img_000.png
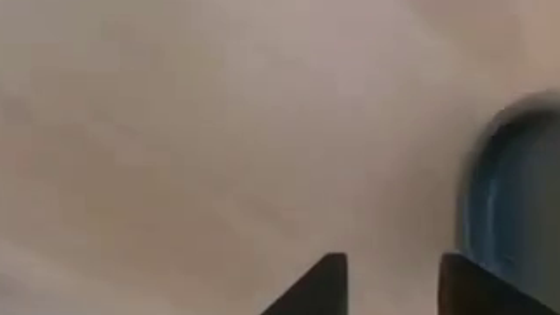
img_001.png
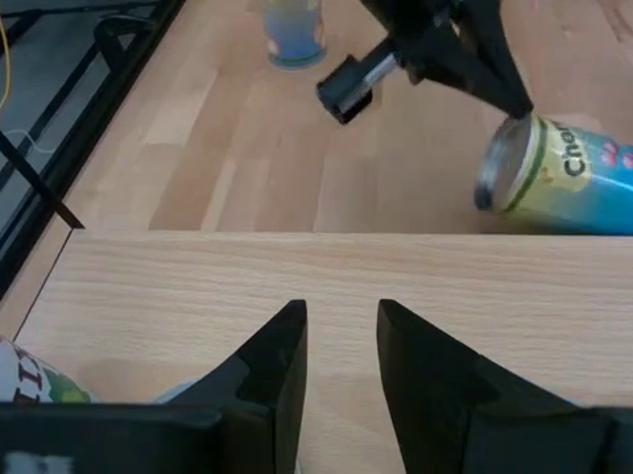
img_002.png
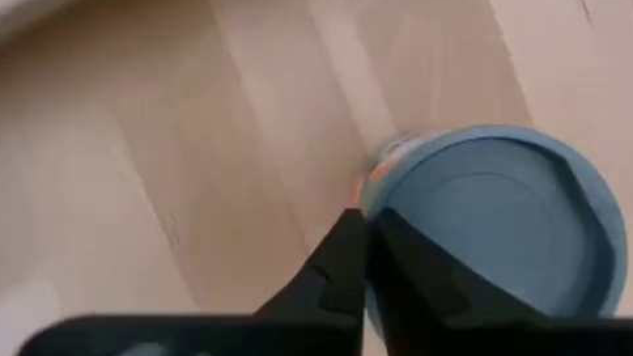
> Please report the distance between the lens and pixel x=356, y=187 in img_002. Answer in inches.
approximately 5.8 inches
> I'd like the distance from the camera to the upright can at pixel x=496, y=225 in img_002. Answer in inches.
approximately 4.2 inches
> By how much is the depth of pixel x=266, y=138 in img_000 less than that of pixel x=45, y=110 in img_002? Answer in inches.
0.9 inches
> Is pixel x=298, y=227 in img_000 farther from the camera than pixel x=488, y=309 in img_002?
yes
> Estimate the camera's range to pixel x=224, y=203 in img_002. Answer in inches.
approximately 5.9 inches
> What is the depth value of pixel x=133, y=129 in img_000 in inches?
approximately 4.6 inches
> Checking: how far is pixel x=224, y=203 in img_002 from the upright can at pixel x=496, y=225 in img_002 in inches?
approximately 3.5 inches
